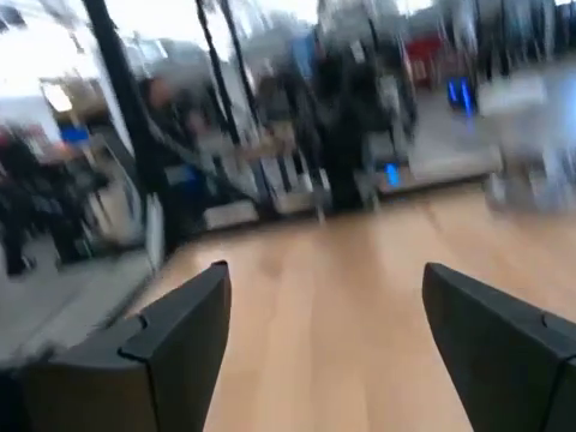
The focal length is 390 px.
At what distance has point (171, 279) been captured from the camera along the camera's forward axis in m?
0.669

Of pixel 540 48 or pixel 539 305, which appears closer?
pixel 539 305

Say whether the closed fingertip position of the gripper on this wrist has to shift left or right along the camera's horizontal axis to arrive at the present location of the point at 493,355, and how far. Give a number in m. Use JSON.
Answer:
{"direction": "right", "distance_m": 0.027}

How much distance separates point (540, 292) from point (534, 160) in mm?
293

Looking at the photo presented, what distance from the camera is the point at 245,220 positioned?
814 mm

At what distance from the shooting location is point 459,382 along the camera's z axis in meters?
0.088

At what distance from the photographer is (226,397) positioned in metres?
0.364

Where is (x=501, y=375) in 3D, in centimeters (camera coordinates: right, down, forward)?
(4.1, 3.0, 7.3)

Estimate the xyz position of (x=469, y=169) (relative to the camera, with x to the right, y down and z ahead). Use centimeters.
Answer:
(36.7, -9.3, 77.7)

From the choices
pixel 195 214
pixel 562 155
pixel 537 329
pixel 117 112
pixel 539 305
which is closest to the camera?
pixel 537 329

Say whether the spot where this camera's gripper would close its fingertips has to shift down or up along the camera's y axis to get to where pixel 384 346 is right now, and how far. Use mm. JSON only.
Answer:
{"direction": "down", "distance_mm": 108}

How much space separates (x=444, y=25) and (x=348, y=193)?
5.387m

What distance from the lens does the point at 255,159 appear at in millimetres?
2124

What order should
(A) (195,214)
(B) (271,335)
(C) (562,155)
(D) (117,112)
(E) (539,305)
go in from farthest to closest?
1. (A) (195,214)
2. (D) (117,112)
3. (C) (562,155)
4. (B) (271,335)
5. (E) (539,305)

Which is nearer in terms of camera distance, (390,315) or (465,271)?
(390,315)

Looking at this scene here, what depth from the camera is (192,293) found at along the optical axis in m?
0.085

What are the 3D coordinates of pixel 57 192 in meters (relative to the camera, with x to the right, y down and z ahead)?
(-0.503, -0.051, 0.854)

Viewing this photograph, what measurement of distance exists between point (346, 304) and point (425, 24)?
18.541 ft

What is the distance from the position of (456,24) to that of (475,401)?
6048 millimetres

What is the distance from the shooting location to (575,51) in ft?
16.675

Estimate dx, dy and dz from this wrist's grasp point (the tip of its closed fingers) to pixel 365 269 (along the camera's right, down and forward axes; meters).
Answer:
(0.093, 0.055, 0.423)

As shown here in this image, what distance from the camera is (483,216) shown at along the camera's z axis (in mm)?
596

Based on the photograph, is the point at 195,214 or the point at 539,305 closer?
the point at 539,305

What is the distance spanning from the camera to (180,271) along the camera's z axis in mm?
688

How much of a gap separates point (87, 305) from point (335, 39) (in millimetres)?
598

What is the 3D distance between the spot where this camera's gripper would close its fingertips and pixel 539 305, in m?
0.360

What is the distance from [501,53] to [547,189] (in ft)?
18.551
